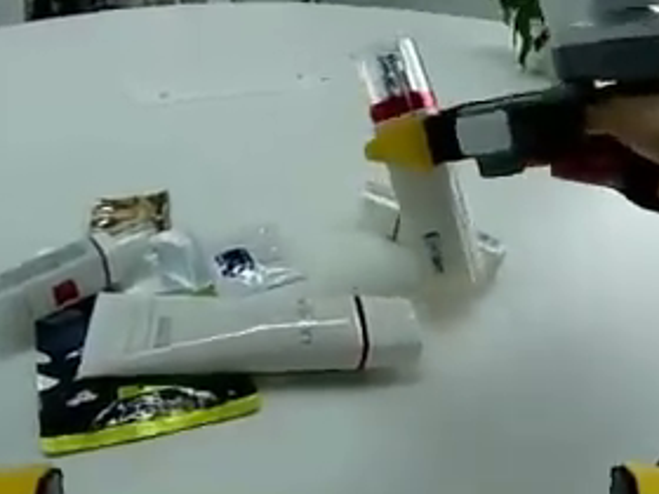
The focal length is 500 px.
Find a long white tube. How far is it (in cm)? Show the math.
Position in the image: (243, 335)
Edge pixels: (249, 296), (251, 376)
Span in the image = sqrt((251 - 249)**2 + (376 - 296)**2) = 80 px
Physical span ~ 4.5 cm
Depth = focal length * physical span / span in the image = 500 * 4.5 / 80 = 28.1 cm
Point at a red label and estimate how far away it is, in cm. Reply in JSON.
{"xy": [62, 288], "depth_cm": 26.3}
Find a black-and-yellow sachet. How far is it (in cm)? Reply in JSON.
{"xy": [137, 405], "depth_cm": 23.6}
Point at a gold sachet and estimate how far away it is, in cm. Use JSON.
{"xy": [130, 212], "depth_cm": 36.4}
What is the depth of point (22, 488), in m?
0.079
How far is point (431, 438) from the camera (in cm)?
25.2
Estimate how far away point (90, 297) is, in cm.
28.4
